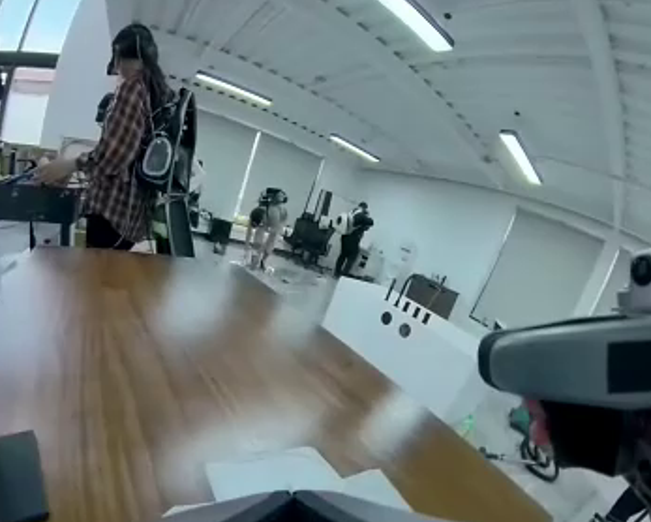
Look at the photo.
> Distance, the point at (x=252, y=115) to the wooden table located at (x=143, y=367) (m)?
About 5.818 m.
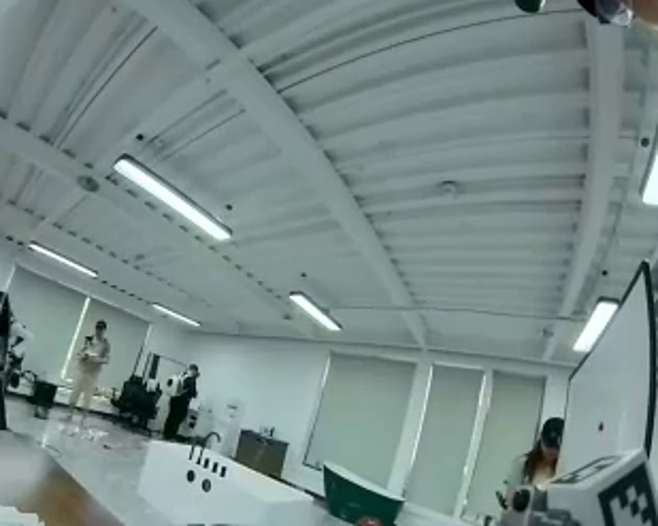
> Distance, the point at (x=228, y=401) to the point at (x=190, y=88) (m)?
About 4.882 m.
